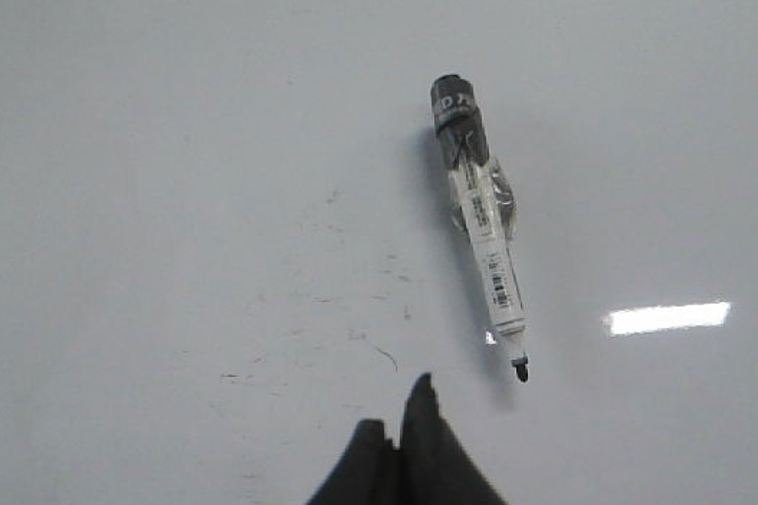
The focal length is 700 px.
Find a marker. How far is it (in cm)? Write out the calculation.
Pixel: (481, 223)
Opposite edges: (455, 76), (520, 379)
Apparent size = sqrt((520 - 455)**2 + (379 - 76)**2) = 310 px
True size ~ 13.6 cm
Depth = focal length * true size / apparent size = 700 * 13.6 / 310 = 30.7 cm
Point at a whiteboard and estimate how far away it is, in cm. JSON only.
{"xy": [117, 169], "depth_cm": 34.7}
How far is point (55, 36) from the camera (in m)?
0.358
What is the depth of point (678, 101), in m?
0.335
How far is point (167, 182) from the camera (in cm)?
34.5
